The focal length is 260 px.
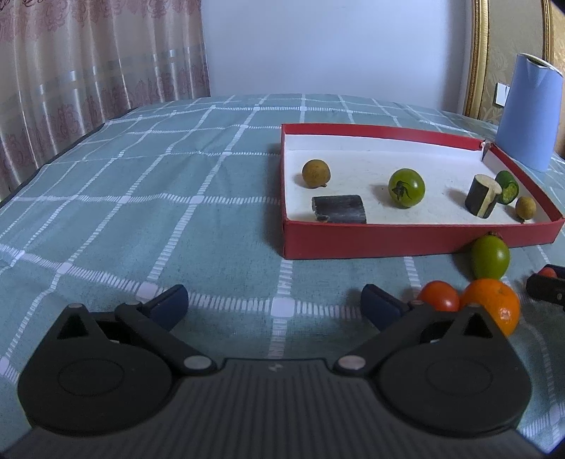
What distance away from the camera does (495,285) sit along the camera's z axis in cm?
11.2

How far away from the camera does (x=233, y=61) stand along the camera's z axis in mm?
1075

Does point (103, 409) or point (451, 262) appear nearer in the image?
point (103, 409)

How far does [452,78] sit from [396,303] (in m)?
1.141

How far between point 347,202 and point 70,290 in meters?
0.210

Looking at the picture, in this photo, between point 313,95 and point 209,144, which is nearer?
point 209,144

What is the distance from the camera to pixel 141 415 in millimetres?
38

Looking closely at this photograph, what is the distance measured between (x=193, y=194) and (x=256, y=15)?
1.112 meters

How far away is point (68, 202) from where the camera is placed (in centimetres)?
24.5

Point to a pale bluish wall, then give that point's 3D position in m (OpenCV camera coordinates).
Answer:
[335,46], at (0.247, -0.734, 0.893)

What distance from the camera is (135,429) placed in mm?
34

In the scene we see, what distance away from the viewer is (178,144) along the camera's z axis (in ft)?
1.141

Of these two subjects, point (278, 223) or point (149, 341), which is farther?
point (278, 223)

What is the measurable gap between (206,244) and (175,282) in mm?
39

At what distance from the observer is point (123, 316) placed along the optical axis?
78 millimetres

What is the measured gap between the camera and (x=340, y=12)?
0.790 meters

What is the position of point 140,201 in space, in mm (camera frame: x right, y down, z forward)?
(-135, -22, 239)

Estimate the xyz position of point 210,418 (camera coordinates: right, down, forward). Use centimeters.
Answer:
(-1.3, 3.9, 4.1)
